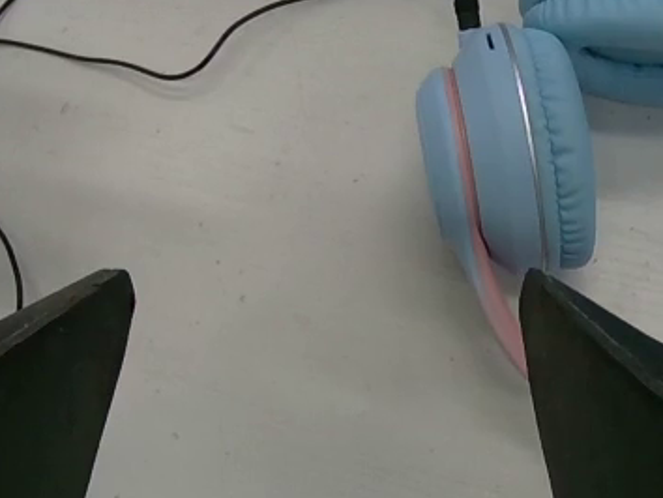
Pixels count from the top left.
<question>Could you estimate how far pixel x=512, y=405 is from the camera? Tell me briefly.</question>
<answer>It's 11.2 inches away.</answer>
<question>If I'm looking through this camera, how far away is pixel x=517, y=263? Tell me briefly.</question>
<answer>It's about 9.7 inches away.</answer>
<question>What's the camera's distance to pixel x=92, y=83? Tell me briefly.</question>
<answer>Roughly 14.8 inches.</answer>
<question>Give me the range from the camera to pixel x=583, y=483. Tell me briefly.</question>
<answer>I'd say 4.5 inches.</answer>
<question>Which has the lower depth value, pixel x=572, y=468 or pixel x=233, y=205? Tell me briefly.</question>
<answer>Pixel x=572, y=468 is the nearer one.</answer>
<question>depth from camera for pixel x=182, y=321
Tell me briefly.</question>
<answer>It's about 13.2 inches away.</answer>
